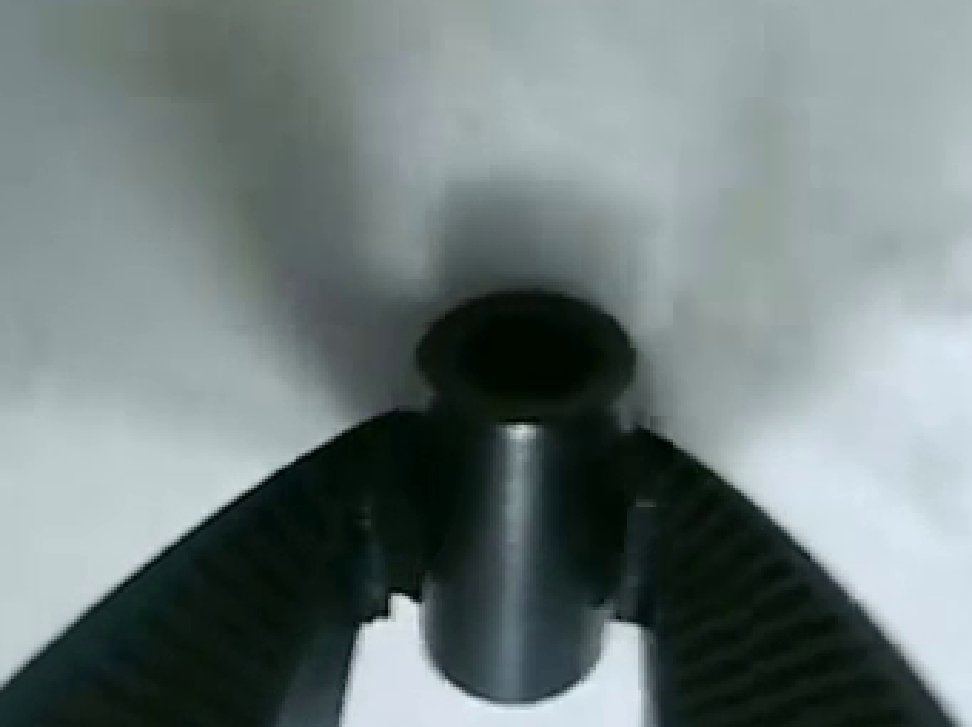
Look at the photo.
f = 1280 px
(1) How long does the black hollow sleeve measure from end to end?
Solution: 4.1cm
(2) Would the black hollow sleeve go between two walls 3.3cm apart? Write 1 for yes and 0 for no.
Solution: 1
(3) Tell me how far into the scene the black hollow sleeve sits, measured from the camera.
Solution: 12.0cm
